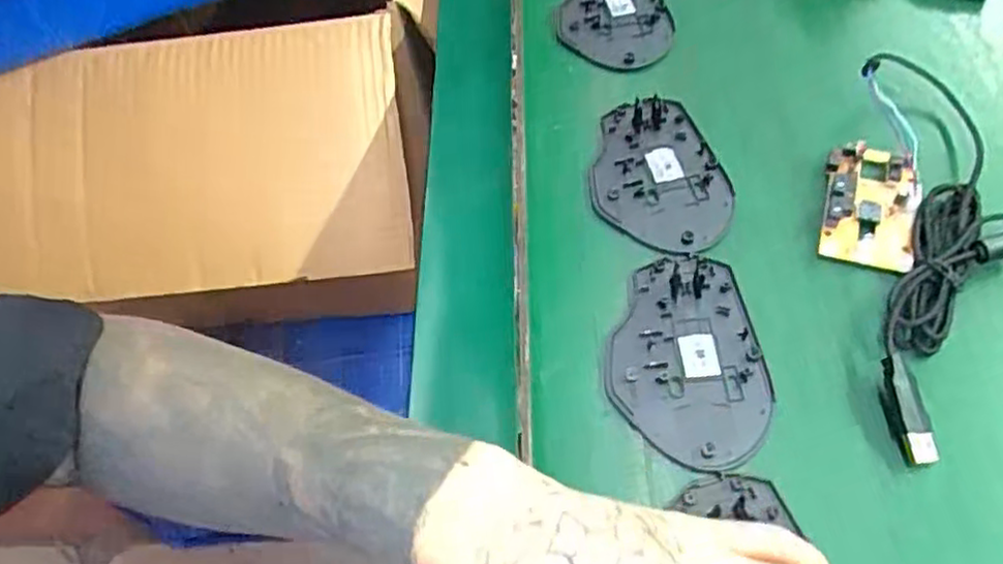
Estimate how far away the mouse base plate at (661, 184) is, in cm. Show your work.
Opposite edges: (659, 96), (660, 251)
Physical size ≈ 8.8 cm
Size in pixels = √((660 − 659)² + (251 − 96)²) = 155 px
Focal length ≈ 740 px
Depth = focal length × physical size ÷ size in pixels = 740 × 8.8 ÷ 155 = 42.0 cm
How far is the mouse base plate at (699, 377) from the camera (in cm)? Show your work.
Opposite edges: (688, 256), (689, 470)
Physical size ≈ 10.3 cm
Size in pixels = √((689 − 688)² + (470 − 256)²) = 214 px
Depth = focal length × physical size ÷ size in pixels = 740 × 10.3 ÷ 214 = 35.6 cm
